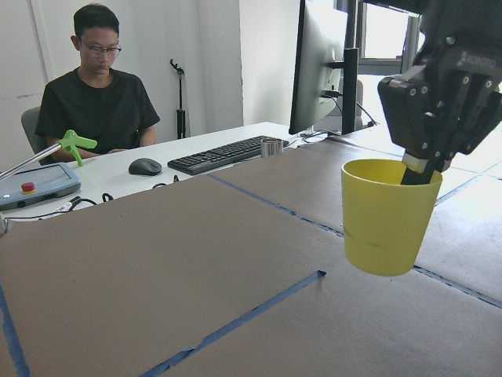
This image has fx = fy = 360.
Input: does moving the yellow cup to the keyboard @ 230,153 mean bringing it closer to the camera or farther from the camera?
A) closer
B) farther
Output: B
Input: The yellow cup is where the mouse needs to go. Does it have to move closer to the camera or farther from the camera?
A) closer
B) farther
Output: A
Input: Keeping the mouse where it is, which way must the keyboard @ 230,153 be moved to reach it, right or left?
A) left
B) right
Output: A
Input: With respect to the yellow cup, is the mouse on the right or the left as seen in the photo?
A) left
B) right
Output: A
